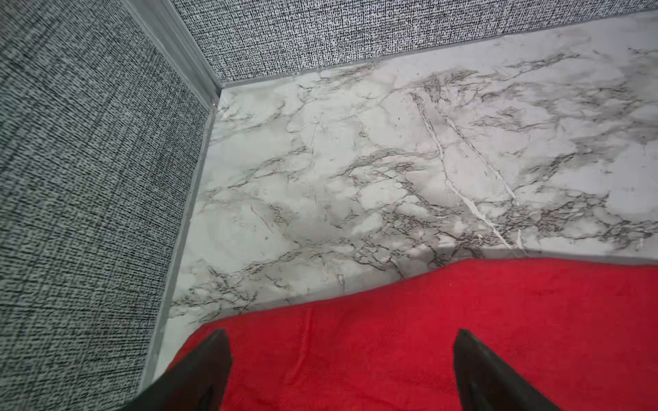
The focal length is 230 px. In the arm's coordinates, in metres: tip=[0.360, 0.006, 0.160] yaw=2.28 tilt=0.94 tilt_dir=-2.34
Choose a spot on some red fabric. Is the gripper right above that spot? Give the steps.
Red fabric: at (360, 351)
Where the gripper would land: (354, 336)
Offset right in the picture ≈ 0.004 m
Offset up in the picture ≈ -0.011 m
Picture right, in the arm's axes = (cos(yaw), sin(yaw)) = (cos(2.28), sin(2.28)) = (-0.651, 0.759)
Picture up, in the arm's axes = (-sin(yaw), cos(yaw)) = (-0.759, -0.651)
Move = offset right * picture right + offset up * picture up = 0.004 * (-0.651, 0.759) + (-0.011) * (-0.759, -0.651) = (0.006, 0.010) m
Target = tip + move = (0.360, 0.006) + (0.006, 0.010) = (0.366, 0.016) m
Distance to move = sqrt(0.006^2 + 0.010^2) = 0.012 m
Lined up (within 0.02 m)? 0.012 < 0.02, so yes
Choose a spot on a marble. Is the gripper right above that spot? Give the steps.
Marble: at (380, 170)
Where the gripper would land: (354, 336)
Offset right in the picture ≈ 0.040 m
Offset up in the picture ≈ 0.182 m
Picture right, in the arm's axes = (cos(yaw), sin(yaw)) = (cos(2.28), sin(2.28)) = (-0.651, 0.759)
Picture up, in the arm's axes = (-sin(yaw), cos(yaw)) = (-0.759, -0.651)
Move = offset right * picture right + offset up * picture up = 0.040 * (-0.651, 0.759) + 0.182 * (-0.759, -0.651) = (-0.164, -0.088) m
Target = tip + move = (0.360, 0.006) + (-0.164, -0.088) = (0.196, -0.082) m
Distance to move = sqrt((-0.164)^2 + (-0.088)^2) = 0.186 m
Lined up (within 0.02 m)? 0.186 >= 0.02, so no
